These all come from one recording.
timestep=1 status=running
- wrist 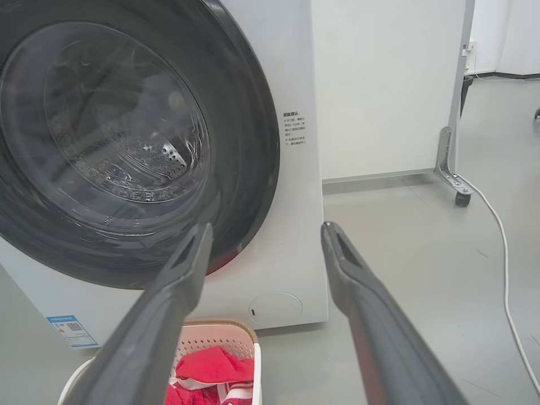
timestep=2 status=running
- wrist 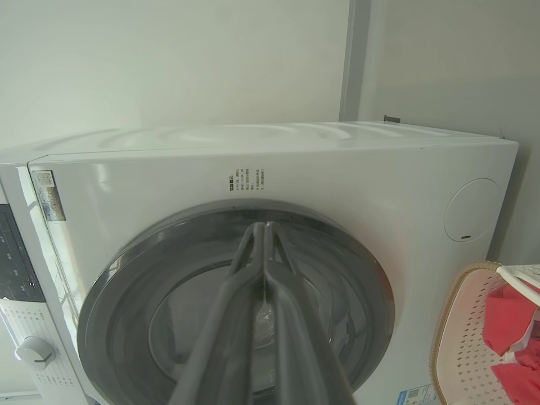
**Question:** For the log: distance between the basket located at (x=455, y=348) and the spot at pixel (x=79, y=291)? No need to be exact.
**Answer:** About 63 centimeters.

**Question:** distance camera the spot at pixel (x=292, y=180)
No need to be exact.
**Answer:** About 40 centimeters.

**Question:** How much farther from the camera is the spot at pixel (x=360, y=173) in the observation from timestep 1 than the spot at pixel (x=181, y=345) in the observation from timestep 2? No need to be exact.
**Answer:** 60 centimeters.

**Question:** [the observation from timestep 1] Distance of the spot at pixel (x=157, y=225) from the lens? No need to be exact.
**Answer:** About 47 centimeters.

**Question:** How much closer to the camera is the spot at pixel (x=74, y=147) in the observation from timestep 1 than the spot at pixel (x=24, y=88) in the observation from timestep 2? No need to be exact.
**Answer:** 35 centimeters.

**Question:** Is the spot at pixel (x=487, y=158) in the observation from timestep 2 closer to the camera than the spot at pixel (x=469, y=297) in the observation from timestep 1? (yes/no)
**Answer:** Yes.

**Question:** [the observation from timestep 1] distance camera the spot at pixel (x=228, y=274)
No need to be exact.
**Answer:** About 53 centimeters.

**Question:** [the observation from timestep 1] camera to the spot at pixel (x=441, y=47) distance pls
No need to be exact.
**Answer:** About 87 centimeters.

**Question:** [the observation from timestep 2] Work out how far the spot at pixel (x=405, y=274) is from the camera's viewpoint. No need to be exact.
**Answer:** About 47 centimeters.

